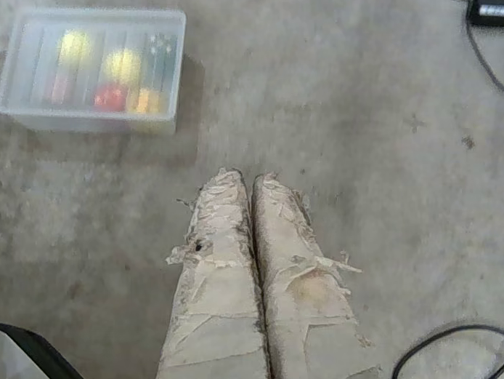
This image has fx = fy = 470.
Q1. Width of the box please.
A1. 19 centimetres.

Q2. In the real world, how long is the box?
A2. 27 centimetres.

